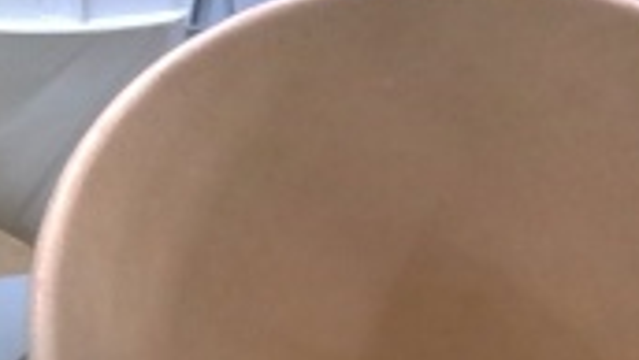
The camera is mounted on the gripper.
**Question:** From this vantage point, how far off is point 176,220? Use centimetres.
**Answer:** 9.1

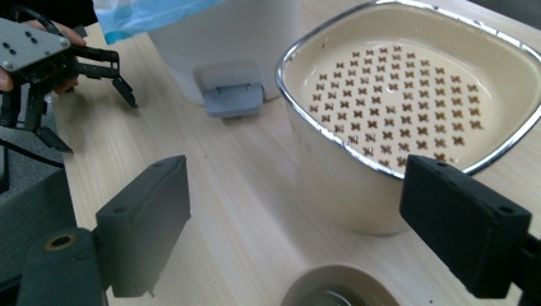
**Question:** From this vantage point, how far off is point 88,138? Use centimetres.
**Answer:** 35.5

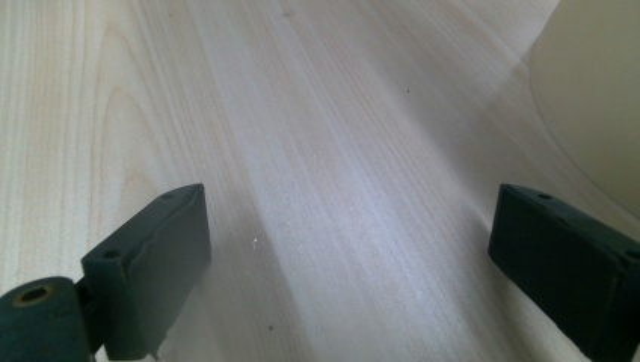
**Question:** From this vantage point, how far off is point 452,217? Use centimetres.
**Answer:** 10.5

